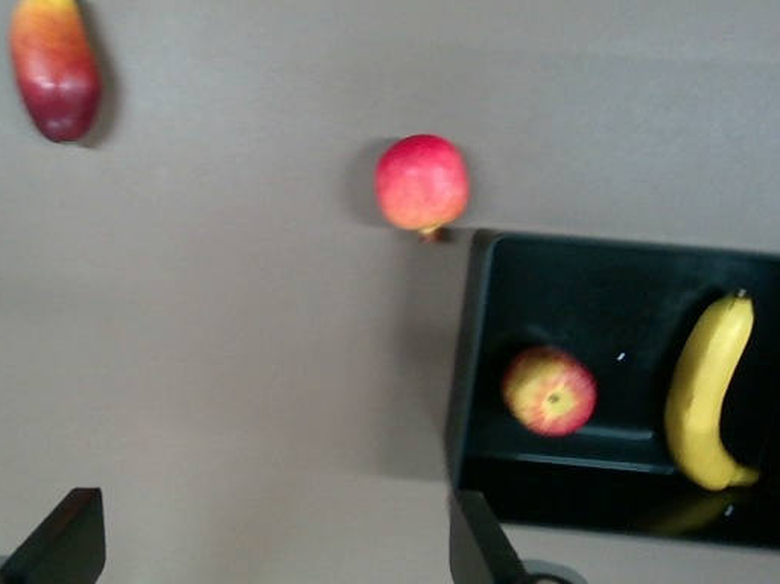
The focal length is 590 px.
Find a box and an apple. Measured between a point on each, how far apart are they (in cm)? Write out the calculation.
Box: at (618, 303), depth ~ 53.7 cm
Apple: at (546, 387), depth ~ 49.0 cm
Gap across the image ~ 11.0 cm
Depth gap = 53.7 - 49.0 = 4.7 cm
Total distance = sqrt(gap across the image**2 + depth gap**2) = sqrt(11.0**2 + 4.7**2) = 12.0 cm
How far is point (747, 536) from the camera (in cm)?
49.0
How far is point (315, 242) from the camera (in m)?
0.541
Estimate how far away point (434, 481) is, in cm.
59.4
